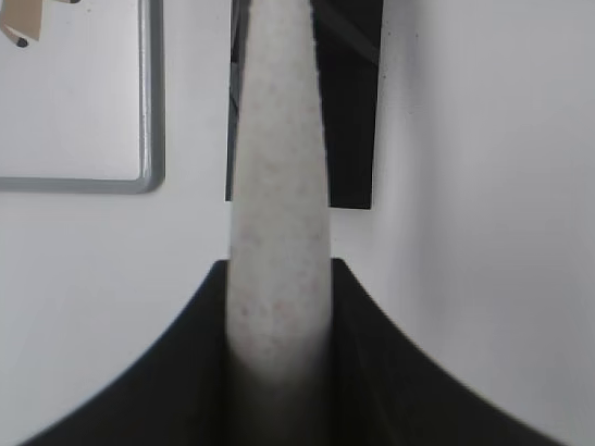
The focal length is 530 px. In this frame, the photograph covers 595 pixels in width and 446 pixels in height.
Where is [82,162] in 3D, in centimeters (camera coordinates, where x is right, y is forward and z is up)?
(-11.9, 29.2, 3.3)

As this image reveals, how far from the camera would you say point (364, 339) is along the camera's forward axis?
0.281ft

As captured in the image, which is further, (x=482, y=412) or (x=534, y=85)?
(x=534, y=85)

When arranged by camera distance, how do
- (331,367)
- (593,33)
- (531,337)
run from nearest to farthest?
(331,367)
(593,33)
(531,337)

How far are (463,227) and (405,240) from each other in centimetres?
3.1

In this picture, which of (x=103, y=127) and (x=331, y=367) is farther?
(x=103, y=127)

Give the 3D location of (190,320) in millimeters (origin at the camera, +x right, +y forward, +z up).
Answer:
(-18, 91, -16)

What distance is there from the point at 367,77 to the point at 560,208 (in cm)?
11.9

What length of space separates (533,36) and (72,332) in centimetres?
29.7

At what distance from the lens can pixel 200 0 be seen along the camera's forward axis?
0.906 feet

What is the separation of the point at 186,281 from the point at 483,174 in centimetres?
17.0

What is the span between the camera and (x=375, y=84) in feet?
0.891

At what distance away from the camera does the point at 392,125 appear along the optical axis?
27.8cm

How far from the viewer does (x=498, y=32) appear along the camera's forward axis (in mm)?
265

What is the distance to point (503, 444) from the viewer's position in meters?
0.060

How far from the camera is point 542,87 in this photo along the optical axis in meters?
0.267

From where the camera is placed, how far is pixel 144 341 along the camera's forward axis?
0.310 meters

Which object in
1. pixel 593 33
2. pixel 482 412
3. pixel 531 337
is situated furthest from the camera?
pixel 531 337

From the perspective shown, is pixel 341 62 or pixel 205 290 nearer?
pixel 205 290

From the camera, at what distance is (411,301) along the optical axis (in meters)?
0.292

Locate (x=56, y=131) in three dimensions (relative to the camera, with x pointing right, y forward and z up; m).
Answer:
(-0.133, 0.291, 0.051)

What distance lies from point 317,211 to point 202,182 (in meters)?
0.216

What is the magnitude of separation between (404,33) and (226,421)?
0.231m
